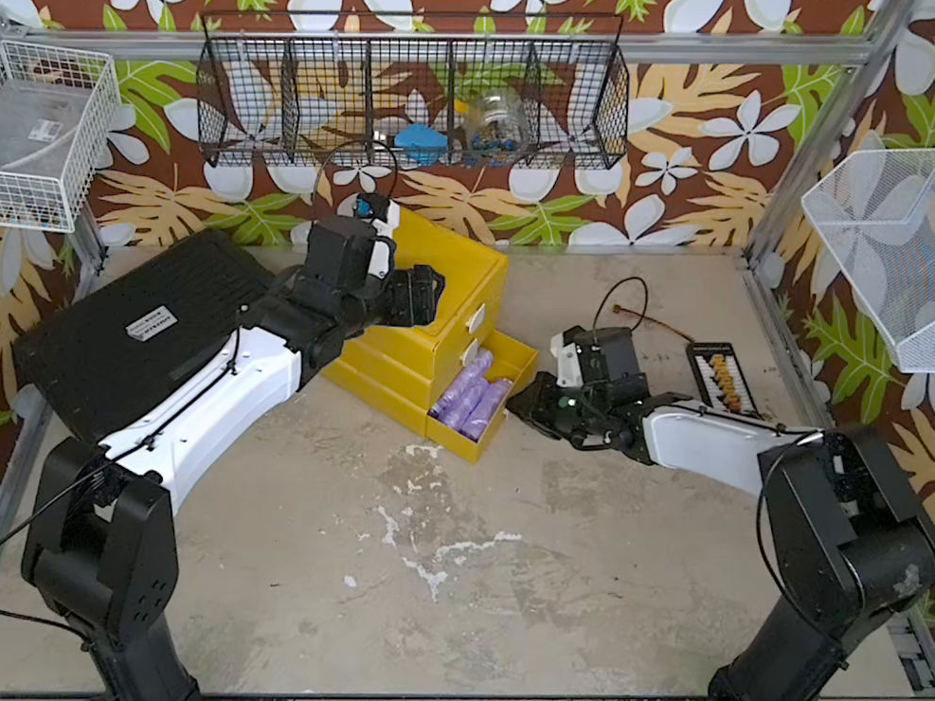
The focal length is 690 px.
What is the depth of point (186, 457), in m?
0.497
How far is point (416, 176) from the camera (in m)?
1.149
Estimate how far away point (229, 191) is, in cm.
117.6
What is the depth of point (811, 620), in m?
0.510
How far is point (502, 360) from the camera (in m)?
1.034
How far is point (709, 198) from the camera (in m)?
1.196
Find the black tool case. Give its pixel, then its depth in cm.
(112, 344), 100.7 cm
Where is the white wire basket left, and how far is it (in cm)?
(13, 134), 87.1 cm
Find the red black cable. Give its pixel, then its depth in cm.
(618, 309), 114.9 cm
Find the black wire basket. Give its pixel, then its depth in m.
(372, 89), 0.991 m
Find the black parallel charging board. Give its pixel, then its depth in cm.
(727, 388), 103.9 cm
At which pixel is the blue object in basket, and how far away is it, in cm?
(423, 145), 95.7 cm
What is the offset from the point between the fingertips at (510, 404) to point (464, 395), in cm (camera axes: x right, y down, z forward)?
-6.3, -1.2, 0.9
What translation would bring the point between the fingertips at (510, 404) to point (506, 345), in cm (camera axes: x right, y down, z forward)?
0.5, -8.1, 6.0
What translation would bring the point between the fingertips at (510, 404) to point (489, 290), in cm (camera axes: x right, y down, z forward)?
-4.2, -15.7, -8.7
